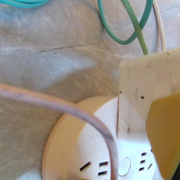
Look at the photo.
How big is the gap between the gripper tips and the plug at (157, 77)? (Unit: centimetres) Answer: 7.7cm
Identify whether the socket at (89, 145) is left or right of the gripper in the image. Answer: right
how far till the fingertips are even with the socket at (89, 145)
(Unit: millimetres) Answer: 8mm
